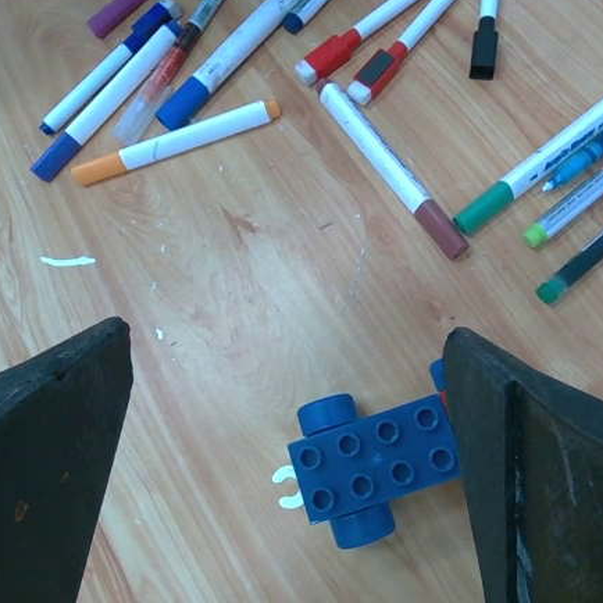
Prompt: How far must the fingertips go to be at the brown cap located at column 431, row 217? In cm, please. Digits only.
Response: 16.5

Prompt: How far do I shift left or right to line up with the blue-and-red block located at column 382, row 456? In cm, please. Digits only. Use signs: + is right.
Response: 3.4

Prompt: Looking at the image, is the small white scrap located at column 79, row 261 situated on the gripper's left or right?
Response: left

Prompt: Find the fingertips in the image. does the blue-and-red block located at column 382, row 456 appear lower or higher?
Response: lower

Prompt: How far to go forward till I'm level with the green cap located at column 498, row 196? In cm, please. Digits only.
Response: 13.1

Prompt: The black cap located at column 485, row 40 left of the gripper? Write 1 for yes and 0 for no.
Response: 0

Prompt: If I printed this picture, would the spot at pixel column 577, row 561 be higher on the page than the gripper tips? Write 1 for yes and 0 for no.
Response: 0

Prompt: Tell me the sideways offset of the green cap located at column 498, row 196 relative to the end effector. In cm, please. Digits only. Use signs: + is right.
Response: 9.8

